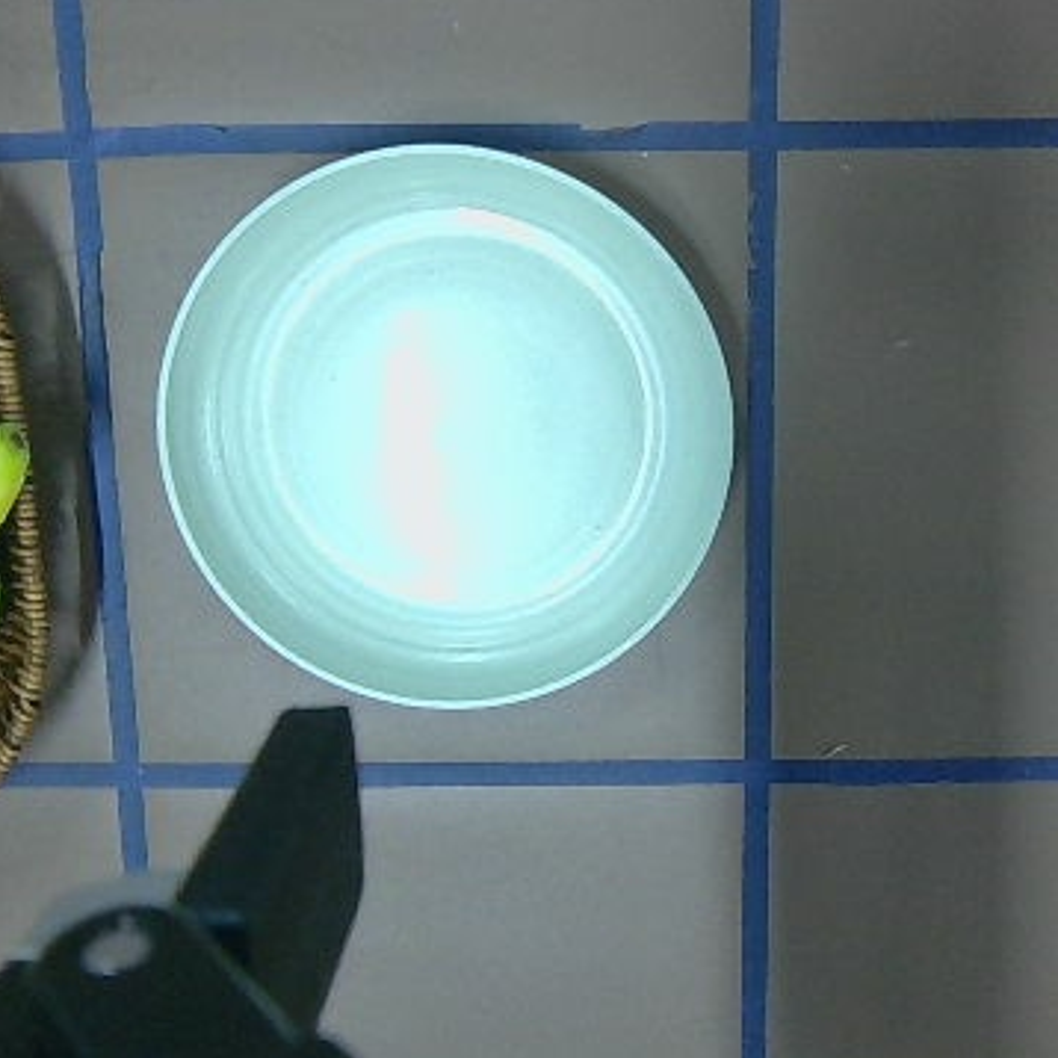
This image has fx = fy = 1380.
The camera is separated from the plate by 50 centimeters.
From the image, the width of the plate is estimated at 20 centimeters.
